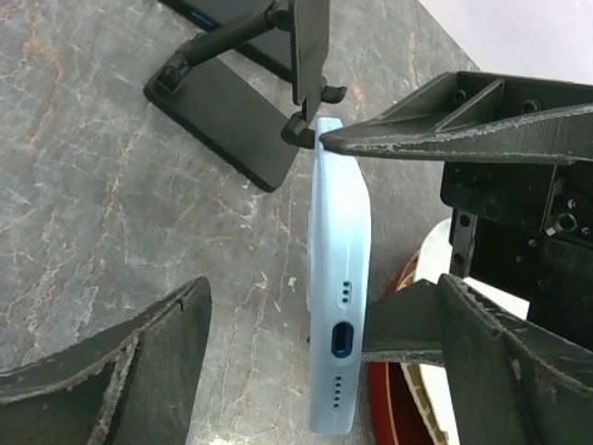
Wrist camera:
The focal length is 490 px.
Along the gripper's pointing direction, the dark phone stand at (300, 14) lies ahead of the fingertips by 17.1 cm.
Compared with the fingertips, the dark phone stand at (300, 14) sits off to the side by 1.3 cm left.
